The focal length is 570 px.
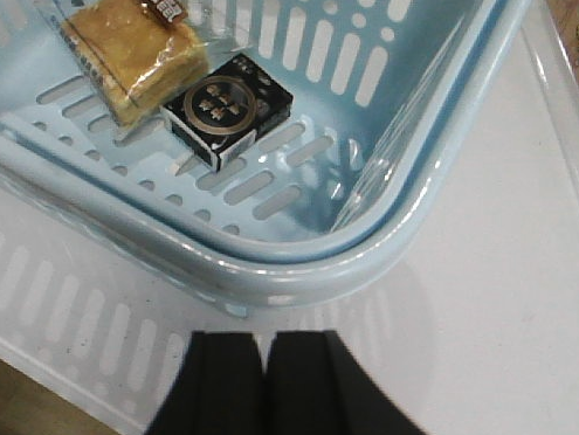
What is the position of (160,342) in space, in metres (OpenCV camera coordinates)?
(-0.079, 0.077, 0.350)

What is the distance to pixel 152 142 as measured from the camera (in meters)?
0.399

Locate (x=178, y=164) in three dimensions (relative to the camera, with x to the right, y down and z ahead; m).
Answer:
(-0.077, -0.037, 0.394)

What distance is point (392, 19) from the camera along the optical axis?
0.337 metres

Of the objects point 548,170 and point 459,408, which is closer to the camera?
point 459,408

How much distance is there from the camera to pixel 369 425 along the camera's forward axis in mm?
81

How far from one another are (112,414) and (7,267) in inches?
4.59

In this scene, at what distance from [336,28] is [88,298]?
0.229 meters

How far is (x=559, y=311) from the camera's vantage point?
1.269ft

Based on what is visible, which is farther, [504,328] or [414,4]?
[504,328]

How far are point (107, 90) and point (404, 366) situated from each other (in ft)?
0.839

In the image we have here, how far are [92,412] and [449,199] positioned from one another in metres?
0.272

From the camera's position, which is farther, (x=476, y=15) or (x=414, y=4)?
(x=414, y=4)

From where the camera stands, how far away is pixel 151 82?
1.210 feet

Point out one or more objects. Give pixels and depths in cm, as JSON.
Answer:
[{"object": "tissue", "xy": [227, 108], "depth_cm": 38.6}, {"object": "bread", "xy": [136, 49], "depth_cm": 36.7}]

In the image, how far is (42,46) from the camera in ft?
1.380

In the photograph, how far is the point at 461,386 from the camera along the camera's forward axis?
36.0 centimetres

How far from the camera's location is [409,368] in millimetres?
361
